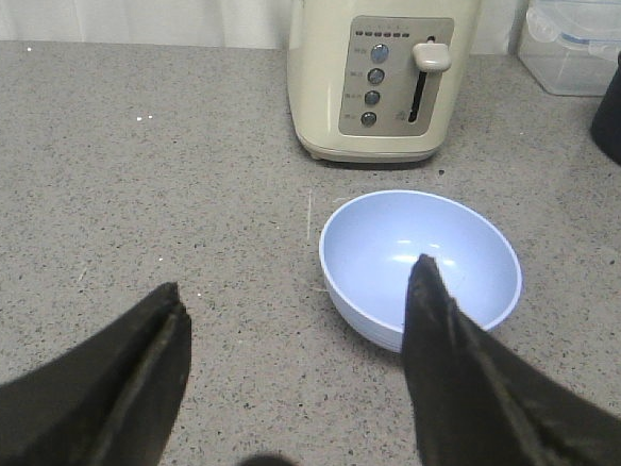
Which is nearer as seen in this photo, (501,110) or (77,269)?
(77,269)

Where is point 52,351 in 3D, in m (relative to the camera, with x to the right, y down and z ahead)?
(-0.169, 0.077, 0.348)

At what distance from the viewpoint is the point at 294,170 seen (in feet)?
1.65

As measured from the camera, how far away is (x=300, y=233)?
0.44 m

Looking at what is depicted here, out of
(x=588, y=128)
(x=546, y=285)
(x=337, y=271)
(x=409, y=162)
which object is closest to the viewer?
(x=337, y=271)

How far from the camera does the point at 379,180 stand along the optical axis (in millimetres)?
500

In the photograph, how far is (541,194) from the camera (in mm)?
500

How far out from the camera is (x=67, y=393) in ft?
0.24

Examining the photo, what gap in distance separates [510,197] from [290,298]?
0.24 metres

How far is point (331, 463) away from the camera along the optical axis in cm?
30.7

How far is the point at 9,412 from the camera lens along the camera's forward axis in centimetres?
6.8

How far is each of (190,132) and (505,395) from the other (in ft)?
1.66

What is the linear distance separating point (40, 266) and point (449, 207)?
0.31 meters

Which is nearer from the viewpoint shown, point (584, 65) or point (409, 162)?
point (409, 162)

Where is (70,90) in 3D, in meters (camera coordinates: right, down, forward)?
(-0.271, -0.161, 0.585)

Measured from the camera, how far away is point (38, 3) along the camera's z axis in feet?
2.09

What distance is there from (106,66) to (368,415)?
52.1 cm

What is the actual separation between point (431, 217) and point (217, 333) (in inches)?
7.17

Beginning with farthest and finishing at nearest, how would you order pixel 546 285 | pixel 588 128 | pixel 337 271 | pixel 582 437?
pixel 588 128 > pixel 546 285 > pixel 337 271 > pixel 582 437

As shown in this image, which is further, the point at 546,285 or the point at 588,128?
the point at 588,128

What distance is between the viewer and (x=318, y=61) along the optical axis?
17.07 inches

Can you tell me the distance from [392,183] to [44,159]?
33.2cm

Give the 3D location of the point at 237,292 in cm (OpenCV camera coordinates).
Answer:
(-5.4, 4.4, 39.2)
